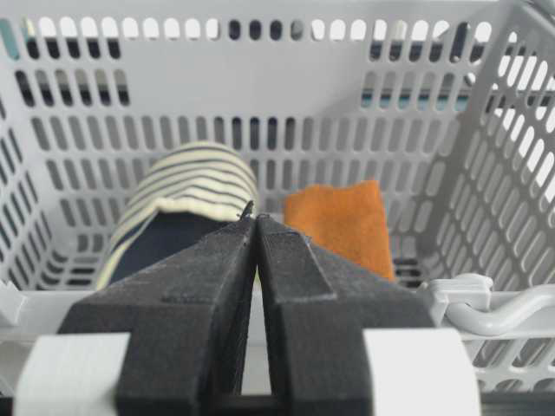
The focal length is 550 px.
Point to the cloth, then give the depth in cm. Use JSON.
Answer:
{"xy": [340, 221], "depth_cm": 40.9}

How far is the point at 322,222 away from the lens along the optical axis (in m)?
0.410

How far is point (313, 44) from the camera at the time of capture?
36.4 cm

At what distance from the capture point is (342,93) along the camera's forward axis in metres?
0.389

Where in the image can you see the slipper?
(186,195)

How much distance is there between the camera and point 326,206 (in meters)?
0.418

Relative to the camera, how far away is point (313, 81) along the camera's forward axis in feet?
1.254

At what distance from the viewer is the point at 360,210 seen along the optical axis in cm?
41.1

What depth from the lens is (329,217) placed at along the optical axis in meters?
0.413

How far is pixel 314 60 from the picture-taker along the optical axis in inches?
14.64
